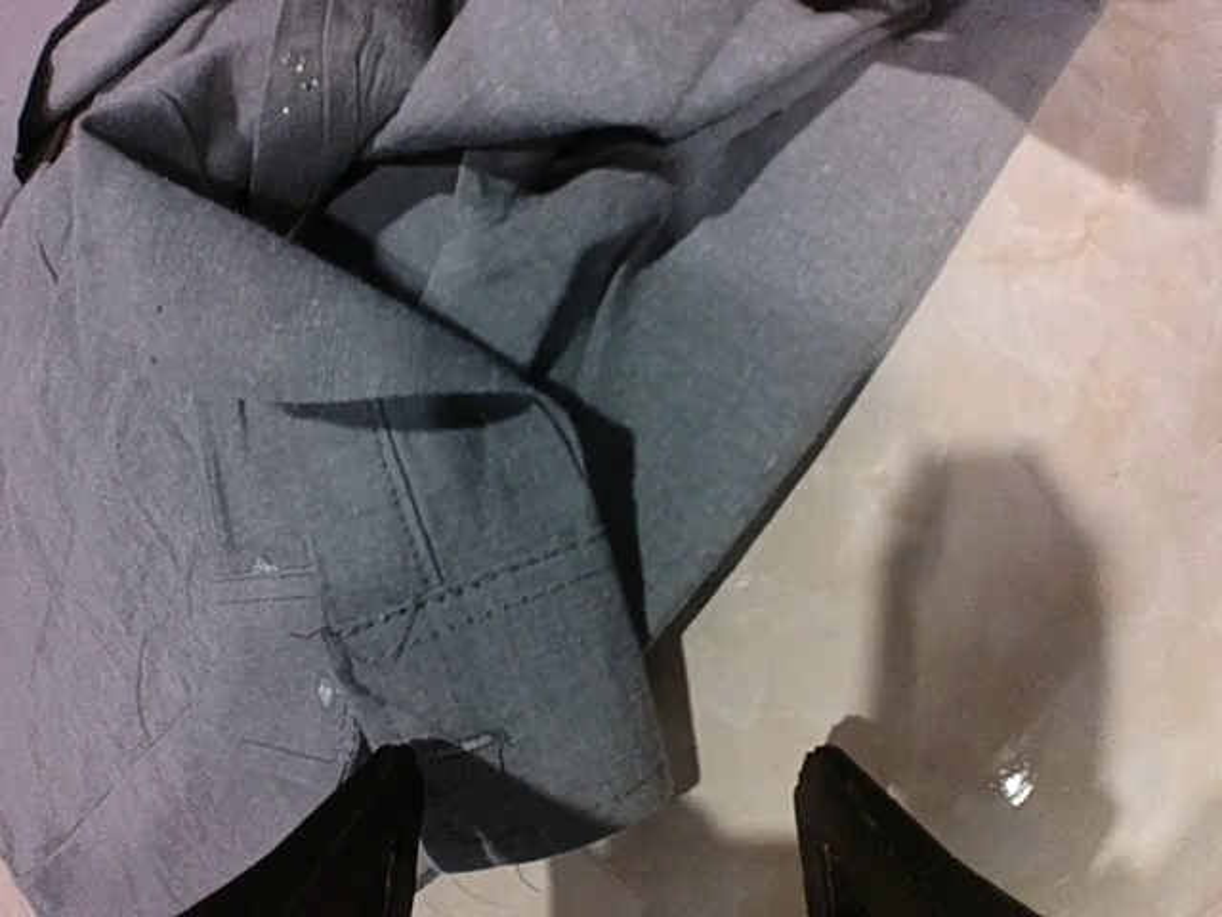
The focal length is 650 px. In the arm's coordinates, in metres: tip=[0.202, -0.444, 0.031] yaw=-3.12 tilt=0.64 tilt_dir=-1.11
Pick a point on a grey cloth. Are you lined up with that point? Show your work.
Grey cloth: at (430, 329)
Where the gripper would land if lowered straight down: (615, 776)
Offset right in the image ~ -0.026 m
Offset up in the image ~ 0.072 m
Image right, in the arm's axes = (cos(yaw), sin(yaw)) = (cos(-3.12), sin(-3.12)) = (-1.000, -0.022)
Image up, in the arm's axes = (-sin(yaw), cos(yaw)) = (0.022, -1.000)
Move = offset right * image right + offset up * image up = -0.026 * (-1.000, -0.022) + 0.072 * (0.022, -1.000) = (0.028, -0.071) m
Target = tip + move = (0.202, -0.444) + (0.028, -0.071) = (0.230, -0.515) m
Distance to move = sqrt(0.028**2 + (-0.071)**2) = 0.076 m
Lined up (within 0.02 m)? 0.076 >= 0.02, so no
